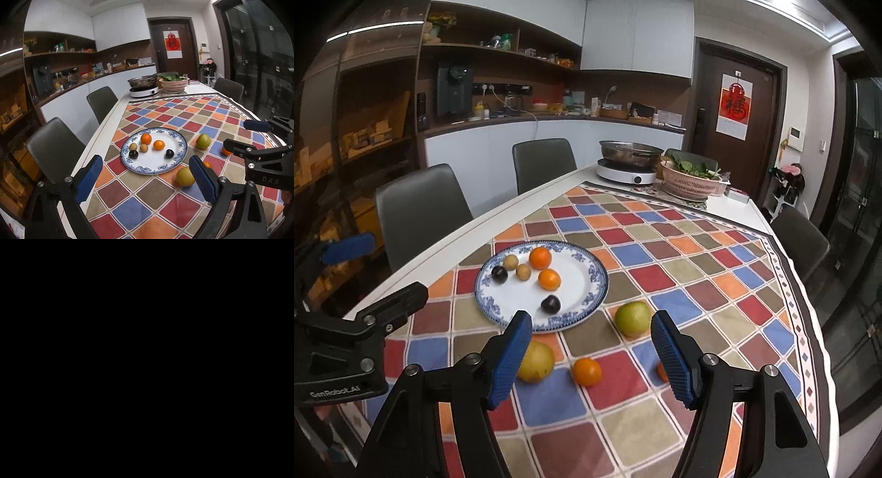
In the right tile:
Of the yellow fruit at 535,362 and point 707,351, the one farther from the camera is point 707,351.
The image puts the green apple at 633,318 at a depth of 27.1 cm.
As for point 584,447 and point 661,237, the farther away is point 661,237.
